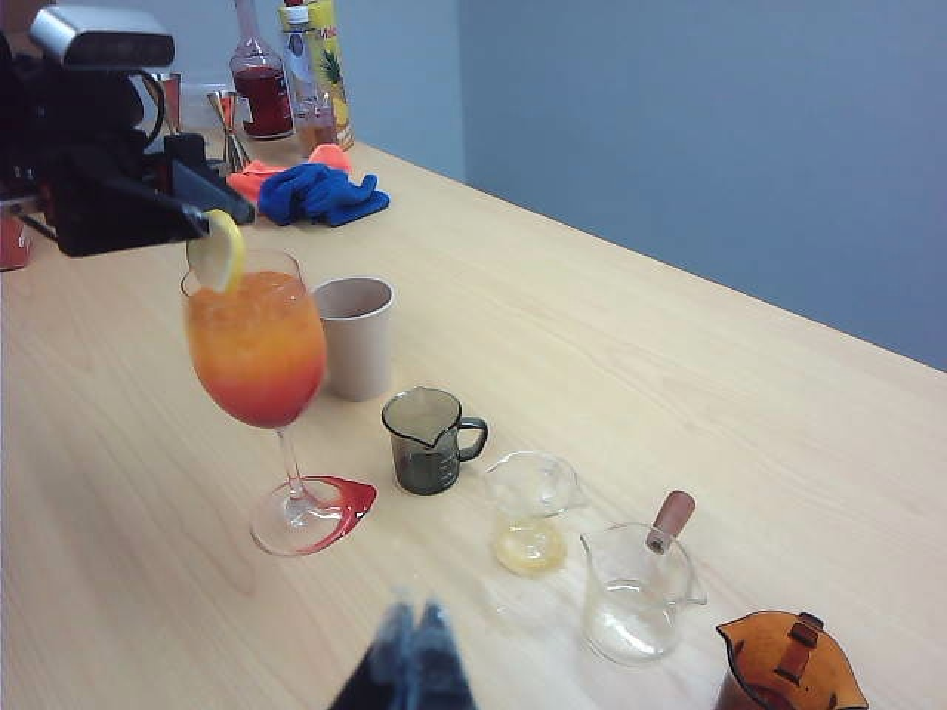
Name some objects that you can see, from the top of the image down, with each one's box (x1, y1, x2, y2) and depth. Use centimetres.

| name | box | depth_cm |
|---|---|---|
| clear glass bottle | [229, 0, 293, 139] | 118.0 |
| yellow juice carton | [305, 0, 354, 149] | 111.6 |
| clear glass bottle | [278, 4, 336, 155] | 116.2 |
| blue cloth | [259, 163, 389, 226] | 90.1 |
| wine glass | [181, 250, 367, 555] | 38.0 |
| white cup | [314, 277, 394, 401] | 61.3 |
| clear glass pitcher | [484, 451, 586, 577] | 49.3 |
| clear glass pitcher | [580, 524, 707, 666] | 44.7 |
| amber glass pitcher | [715, 611, 869, 710] | 36.7 |

